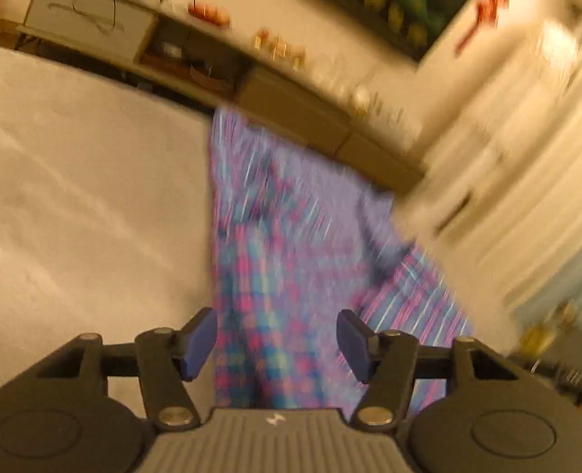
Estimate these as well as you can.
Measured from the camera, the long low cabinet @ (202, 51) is 154 cm away.
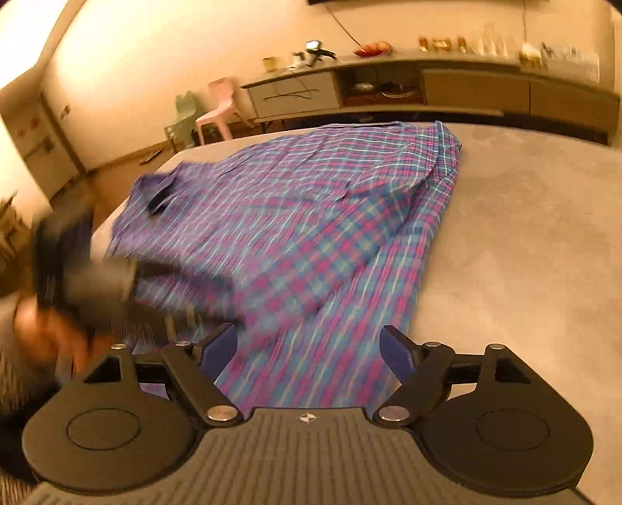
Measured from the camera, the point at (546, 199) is 29 cm away.
